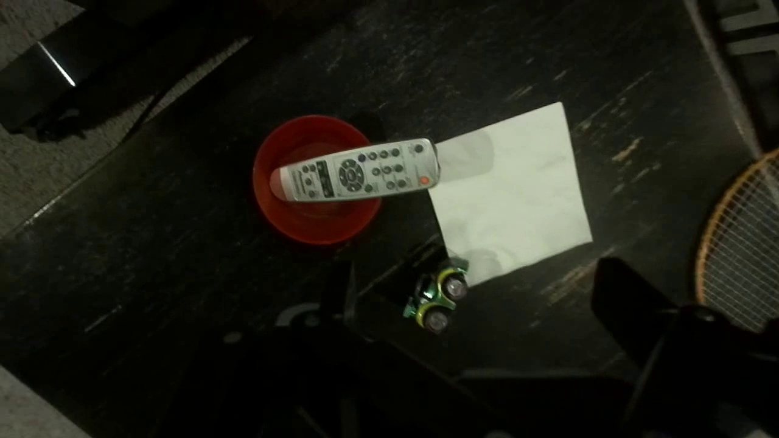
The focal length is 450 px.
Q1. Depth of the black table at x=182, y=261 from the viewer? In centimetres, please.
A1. 46.1 centimetres

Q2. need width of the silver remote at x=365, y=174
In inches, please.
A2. 1.8 inches

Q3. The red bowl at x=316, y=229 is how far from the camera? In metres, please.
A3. 0.445 metres

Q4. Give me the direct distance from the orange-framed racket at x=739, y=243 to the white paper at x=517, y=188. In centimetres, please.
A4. 30.9 centimetres

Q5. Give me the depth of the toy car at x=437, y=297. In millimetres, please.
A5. 454 millimetres

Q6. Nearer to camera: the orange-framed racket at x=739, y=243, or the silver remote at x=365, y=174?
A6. the silver remote

